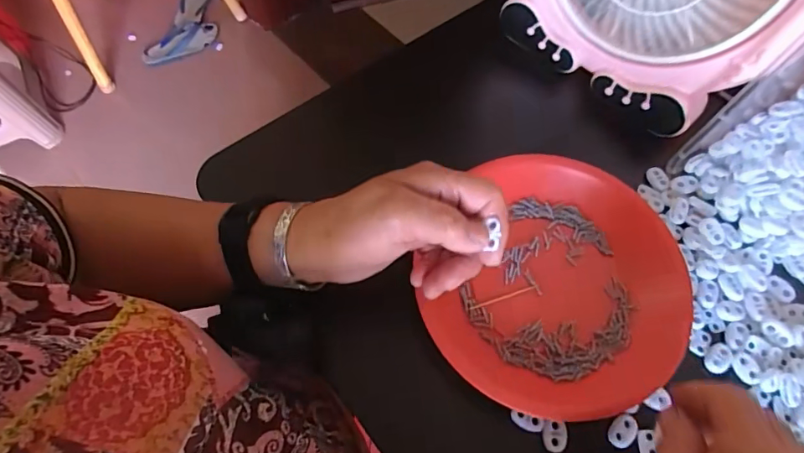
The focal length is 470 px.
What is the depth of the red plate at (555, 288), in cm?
35.1
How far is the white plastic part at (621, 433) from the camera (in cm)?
31.4
